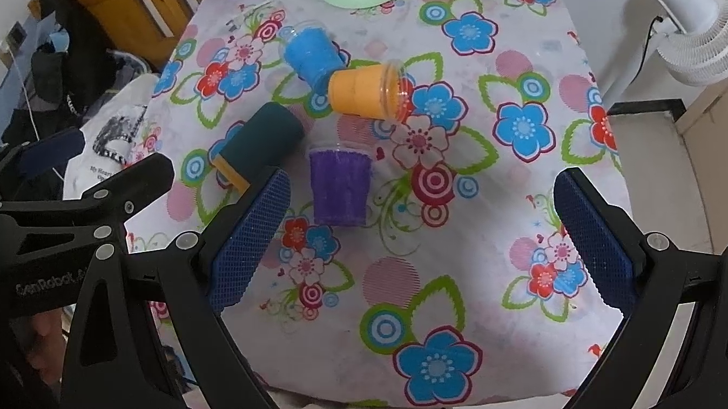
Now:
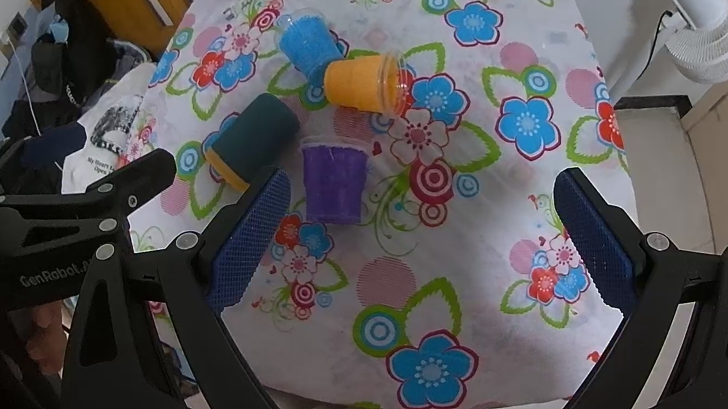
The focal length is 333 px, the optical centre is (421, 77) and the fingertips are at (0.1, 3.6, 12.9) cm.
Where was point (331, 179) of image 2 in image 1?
[337, 183]
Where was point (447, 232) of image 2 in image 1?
[448, 232]
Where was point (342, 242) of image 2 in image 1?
[347, 243]
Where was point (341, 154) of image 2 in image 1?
[346, 158]
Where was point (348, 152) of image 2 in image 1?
[353, 157]
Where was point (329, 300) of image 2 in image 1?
[336, 300]
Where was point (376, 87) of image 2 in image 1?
[378, 95]
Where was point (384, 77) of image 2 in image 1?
[386, 86]
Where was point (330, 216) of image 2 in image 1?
[336, 219]
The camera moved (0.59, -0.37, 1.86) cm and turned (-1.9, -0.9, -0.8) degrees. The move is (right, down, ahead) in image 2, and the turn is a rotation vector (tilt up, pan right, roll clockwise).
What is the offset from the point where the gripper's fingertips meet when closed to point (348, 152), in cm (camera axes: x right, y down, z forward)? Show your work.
Same point in image 1: (353, 157)
Lens distortion: small
Corrected for the turn = (353, 157) rotated by (1.9, 0.9, 0.8) degrees = (358, 144)
Disparity in x = 358 − 348 = 10 px
Pixels from centre = 358 − 421 = -63 px
Depth = (focal length × move right − pixels from centre × move ahead) ÷ disparity = (333 × 0.59 − (-63) × 1.86) ÷ 10 = (196.47 − (-117.18)) ÷ 10 = 313.65 ÷ 10 = 31.4 cm
Right of the camera ≈ -7.1 cm
Down from the camera ≈ 7.4 cm
Offset = (right, down, depth) − fingertips = (-7.1, 7.4, 31.4) − (0.1, 3.6, 12.9) = (-7.2, 3.8, 18.5) cm
If I closed now, would that point be between the fingertips? no
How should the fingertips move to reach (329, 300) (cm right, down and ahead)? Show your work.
Same point in image 1: (336, 300)
Lens distortion: significant, but it mostly cancels in the depth
Corrected for the turn = (336, 300) rotated by (1.9, 0.9, 0.8) degrees = (340, 282)
Disparity in y = 282 − 300 = -18 px
Pixels from centre = 282 − 77 = 205 px
Depth = (focal length × move down − pixels from centre × move ahead) ÷ disparity = (333 × (-0.37) − 205 × 1.86) ÷ (-18) = (-123.21 − 381.3) ÷ (-18) = -504.51 ÷ (-18) = 28.0 cm
Right of the camera ≈ -9.5 cm
Down from the camera ≈ 23.3 cm
Offset = (right, down, depth) − fingertips = (-9.5, 23.3, 28.0) − (0.1, 3.6, 12.9) = (-9.6, 19.7, 15.1) cm
If I closed now, would that point be between the fingertips? no
